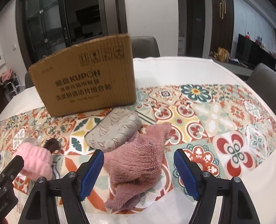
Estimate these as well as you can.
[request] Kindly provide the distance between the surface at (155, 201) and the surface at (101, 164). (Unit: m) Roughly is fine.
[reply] Estimated: 0.09 m.
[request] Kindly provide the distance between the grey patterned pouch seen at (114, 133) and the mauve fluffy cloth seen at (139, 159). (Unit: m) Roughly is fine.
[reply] Estimated: 0.08 m.
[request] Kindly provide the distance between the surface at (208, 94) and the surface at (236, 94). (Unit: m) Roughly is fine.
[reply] Estimated: 0.13 m.
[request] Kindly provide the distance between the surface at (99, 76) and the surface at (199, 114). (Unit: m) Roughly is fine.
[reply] Estimated: 0.22 m.
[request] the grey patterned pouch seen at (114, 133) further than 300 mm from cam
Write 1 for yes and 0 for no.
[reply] 0
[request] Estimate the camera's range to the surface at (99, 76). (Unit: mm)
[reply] 208 mm or so.
